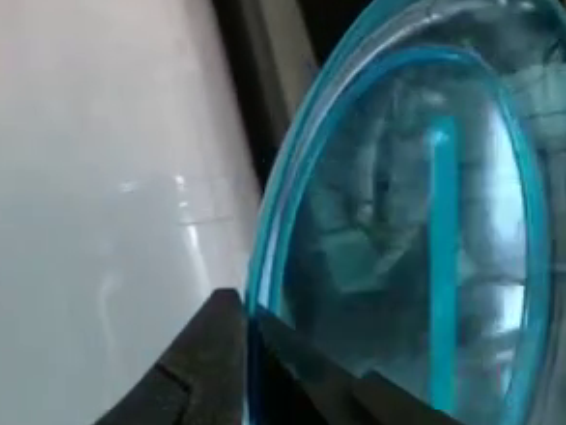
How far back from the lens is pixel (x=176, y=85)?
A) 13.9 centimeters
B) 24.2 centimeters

B) 24.2 centimeters

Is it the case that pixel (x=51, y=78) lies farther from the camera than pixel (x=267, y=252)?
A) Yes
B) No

A) Yes

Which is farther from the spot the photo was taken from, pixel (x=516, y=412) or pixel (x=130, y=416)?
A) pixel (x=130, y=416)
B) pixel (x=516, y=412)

B) pixel (x=516, y=412)

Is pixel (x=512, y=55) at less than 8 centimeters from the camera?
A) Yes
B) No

B) No

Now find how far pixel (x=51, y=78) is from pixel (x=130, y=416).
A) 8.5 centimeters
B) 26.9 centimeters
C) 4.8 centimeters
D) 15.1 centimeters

D) 15.1 centimeters

